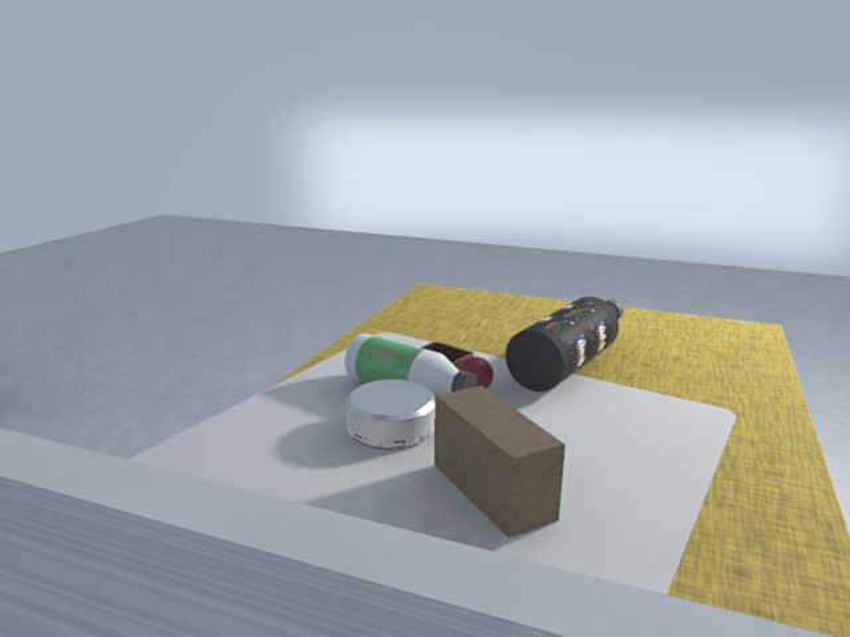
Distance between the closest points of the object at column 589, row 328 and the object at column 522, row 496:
5.7 inches
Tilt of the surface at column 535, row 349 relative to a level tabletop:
90°
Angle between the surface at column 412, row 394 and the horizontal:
0°
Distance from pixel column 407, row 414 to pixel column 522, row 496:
6.0 inches
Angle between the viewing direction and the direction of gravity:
71°
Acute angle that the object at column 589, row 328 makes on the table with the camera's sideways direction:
54°
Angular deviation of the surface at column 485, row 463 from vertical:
0°
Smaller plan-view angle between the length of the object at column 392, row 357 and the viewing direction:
55°
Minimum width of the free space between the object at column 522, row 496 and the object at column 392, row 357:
2.8 inches
